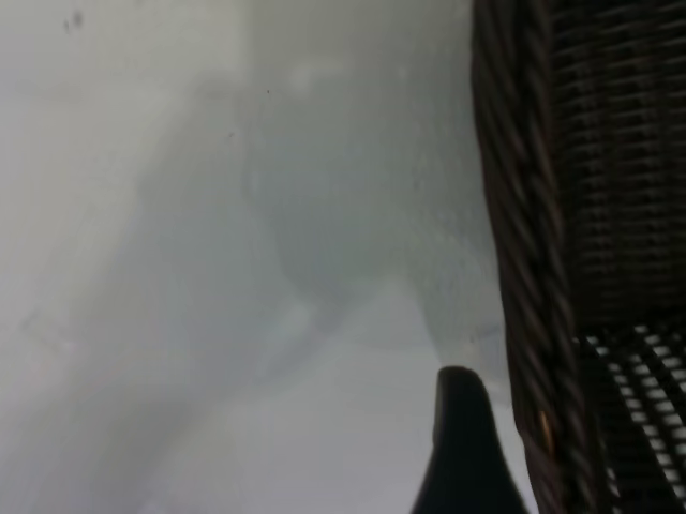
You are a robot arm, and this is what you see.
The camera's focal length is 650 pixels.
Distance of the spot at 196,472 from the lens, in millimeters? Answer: The depth is 240 mm.
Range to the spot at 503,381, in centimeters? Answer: 25.2 cm.
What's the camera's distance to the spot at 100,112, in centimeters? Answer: Roughly 20.8 cm.
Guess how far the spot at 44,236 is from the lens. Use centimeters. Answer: Roughly 21.4 cm from the viewpoint.
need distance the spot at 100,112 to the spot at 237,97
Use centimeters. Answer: The distance is about 4.3 cm.
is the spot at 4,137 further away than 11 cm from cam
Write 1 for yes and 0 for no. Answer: 1
